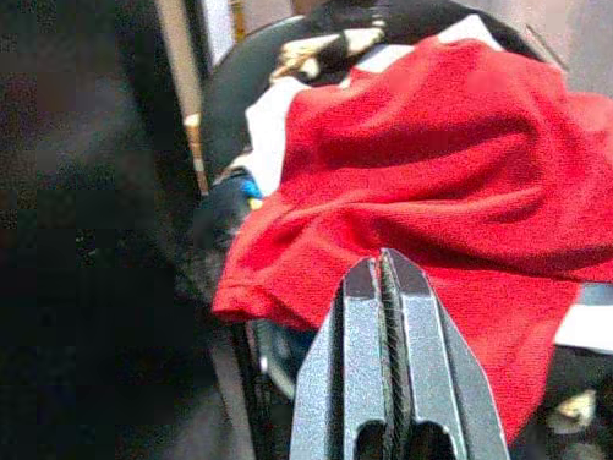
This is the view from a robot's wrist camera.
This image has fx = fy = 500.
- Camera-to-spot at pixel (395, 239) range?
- 251 mm.
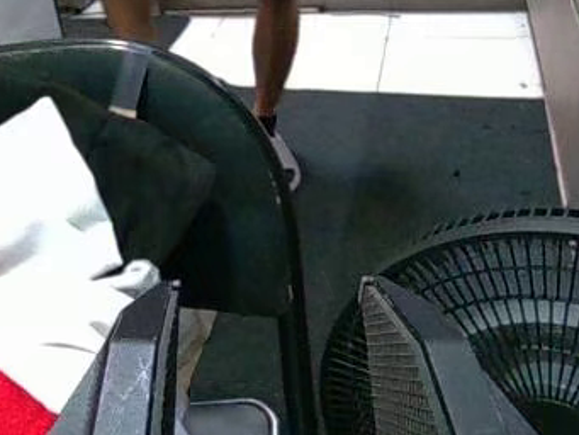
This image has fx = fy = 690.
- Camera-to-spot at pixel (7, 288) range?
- 299 mm.
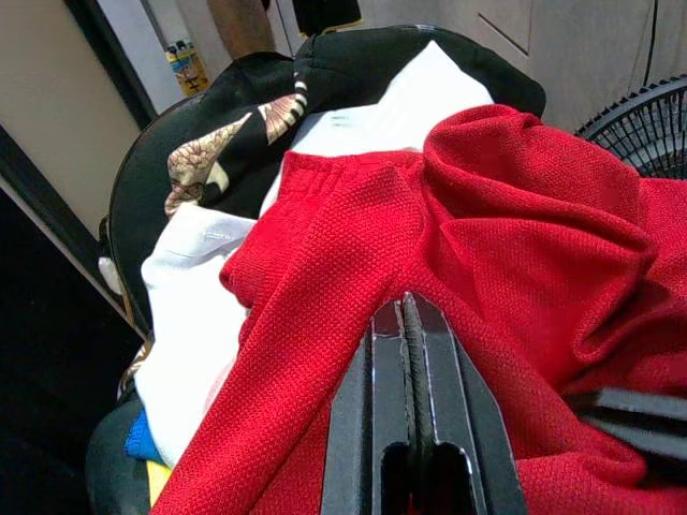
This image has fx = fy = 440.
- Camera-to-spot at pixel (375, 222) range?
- 110 mm.
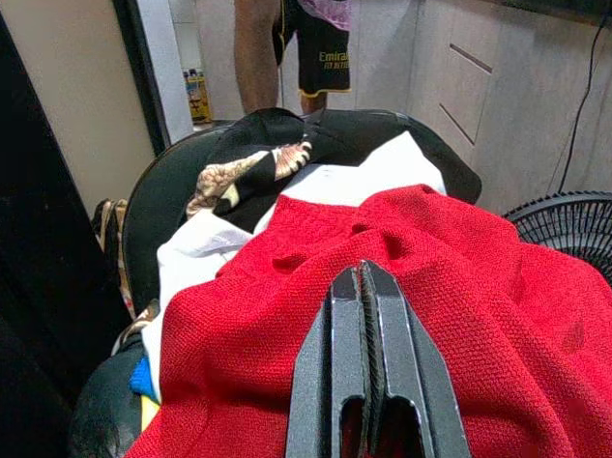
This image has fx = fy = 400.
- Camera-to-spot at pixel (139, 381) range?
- 230 mm.
